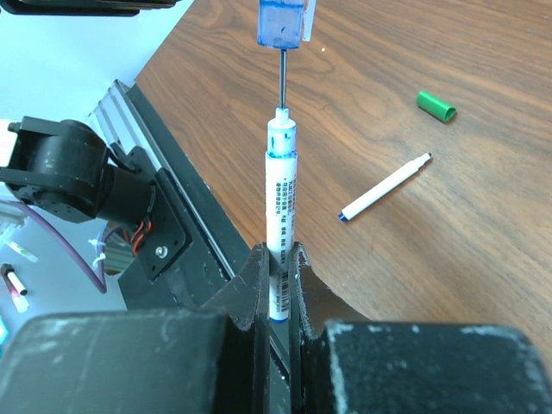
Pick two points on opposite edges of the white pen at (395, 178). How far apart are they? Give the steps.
Physical size ~ 8.5 cm
Opposite edges: (340, 219), (430, 154)
Size in the image = sqrt((430 - 340)**2 + (219 - 154)**2) = 111 px
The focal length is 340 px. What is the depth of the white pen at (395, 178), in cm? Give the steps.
Depth = focal length * physical size / size in the image = 340 * 8.5 / 111 = 26.0 cm
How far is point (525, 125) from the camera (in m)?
0.232
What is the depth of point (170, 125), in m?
0.468
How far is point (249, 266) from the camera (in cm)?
11.6
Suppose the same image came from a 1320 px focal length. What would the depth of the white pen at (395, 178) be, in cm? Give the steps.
Depth = focal length * physical size / size in the image = 1320 * 8.5 / 111 = 101.1 cm
